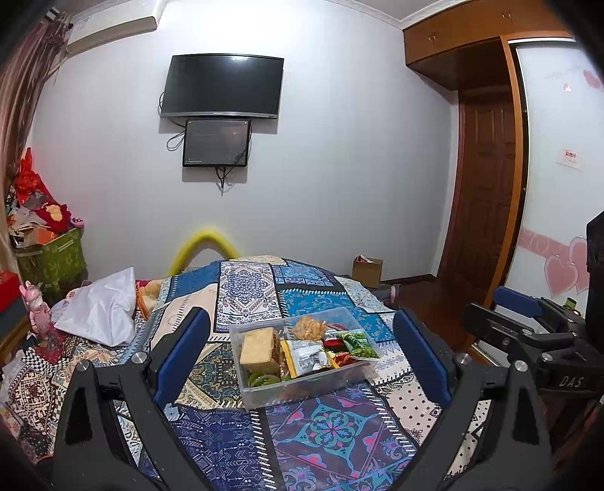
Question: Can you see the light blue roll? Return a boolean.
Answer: False

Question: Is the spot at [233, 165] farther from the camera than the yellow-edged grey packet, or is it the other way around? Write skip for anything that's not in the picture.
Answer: spot at [233, 165]

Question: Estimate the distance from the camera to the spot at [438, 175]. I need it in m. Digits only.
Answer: 1.86

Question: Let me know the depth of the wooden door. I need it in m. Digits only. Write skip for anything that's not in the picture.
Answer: 1.54

